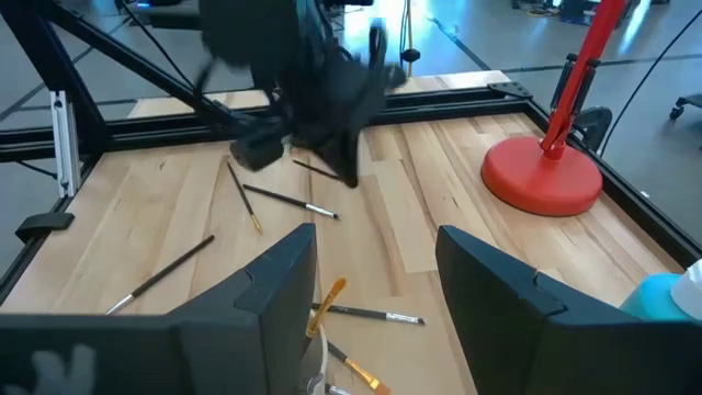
How far is the spot at (561, 133) from me, looking through this camera? (Unit: metres) Just the number.
0.442
i need the depth for the spot at (648, 72)
(Unit: metres) Just the number.
2.671
does the camera sit more than 1.1 m from the spot at (623, 134)
Yes.
How much greater is the camera distance to the spot at (252, 199) than to the spot at (181, 256)? (Unit: metres) Just the number.
0.075
Going by depth from the camera, is the spot at (42, 183) the nearer one relative to the spot at (642, 49)?
Yes.
Distance from the spot at (42, 183) to the spot at (642, 49)? (Unit: metres) Just the number.
4.274
